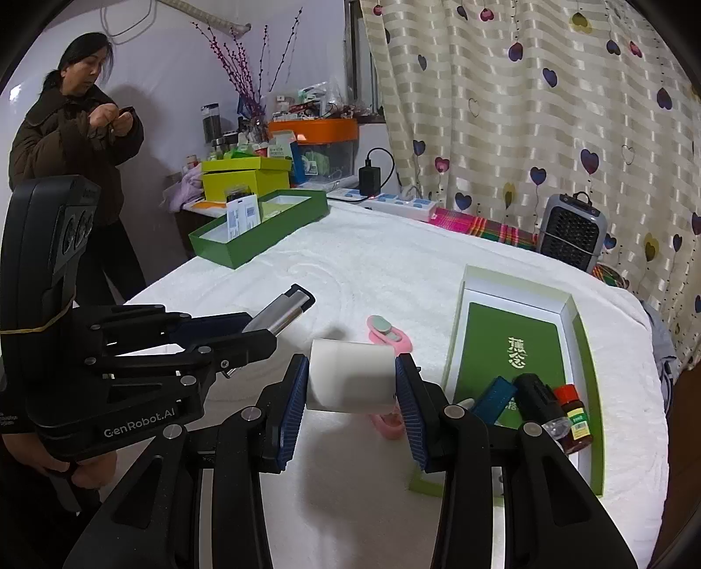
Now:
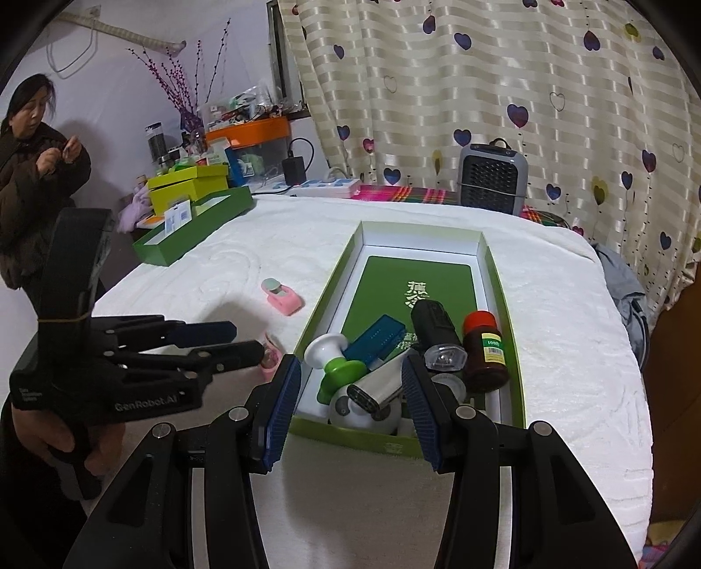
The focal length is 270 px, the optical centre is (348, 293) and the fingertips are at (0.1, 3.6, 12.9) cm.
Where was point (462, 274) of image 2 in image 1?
[550, 333]
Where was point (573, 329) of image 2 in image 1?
[631, 398]
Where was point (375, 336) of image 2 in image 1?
[492, 397]
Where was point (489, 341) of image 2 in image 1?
[579, 417]
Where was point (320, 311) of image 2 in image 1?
[448, 369]
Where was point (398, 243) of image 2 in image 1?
[496, 292]
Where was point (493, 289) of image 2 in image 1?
[580, 357]
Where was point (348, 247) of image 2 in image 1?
[462, 295]
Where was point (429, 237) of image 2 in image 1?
[525, 291]
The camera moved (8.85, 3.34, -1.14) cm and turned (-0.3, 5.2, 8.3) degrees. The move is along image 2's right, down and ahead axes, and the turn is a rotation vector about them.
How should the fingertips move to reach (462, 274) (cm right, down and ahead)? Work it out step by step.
Match in image 1: (550, 333)
Lens distortion: too large to triangulate
Estimated depth ≈ 26.9 cm
Right of the camera ≈ 12.0 cm
Down from the camera ≈ -2.0 cm
From the fingertips = (right, down, depth) - fingertips = (12.0, -2.0, 26.9) - (0.1, 3.6, 12.9) = (11.9, -5.6, 14.0) cm
Is that point where the fingertips would close? no
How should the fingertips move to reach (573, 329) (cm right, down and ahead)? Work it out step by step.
Match in image 1: (631, 398)
Lens distortion: too large to triangulate
Estimated depth ≈ 19.0 cm
Right of the camera ≈ 21.6 cm
Down from the camera ≈ 3.5 cm
From the fingertips = (right, down, depth) - fingertips = (21.6, 3.5, 19.0) - (0.1, 3.6, 12.9) = (21.5, -0.1, 6.1) cm
Is that point where the fingertips would close? no
